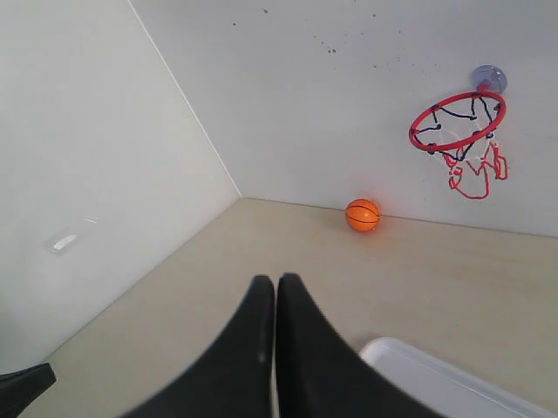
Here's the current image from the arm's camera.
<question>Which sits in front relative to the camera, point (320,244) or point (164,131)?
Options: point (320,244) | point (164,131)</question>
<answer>point (320,244)</answer>
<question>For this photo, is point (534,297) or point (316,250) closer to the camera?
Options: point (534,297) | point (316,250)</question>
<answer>point (534,297)</answer>
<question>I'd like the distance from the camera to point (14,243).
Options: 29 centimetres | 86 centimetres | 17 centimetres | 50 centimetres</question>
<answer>86 centimetres</answer>
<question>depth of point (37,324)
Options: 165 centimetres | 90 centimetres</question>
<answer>90 centimetres</answer>
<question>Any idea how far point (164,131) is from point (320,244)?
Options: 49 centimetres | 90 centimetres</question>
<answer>49 centimetres</answer>
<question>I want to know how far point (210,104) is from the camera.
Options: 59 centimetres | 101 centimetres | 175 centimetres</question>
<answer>101 centimetres</answer>
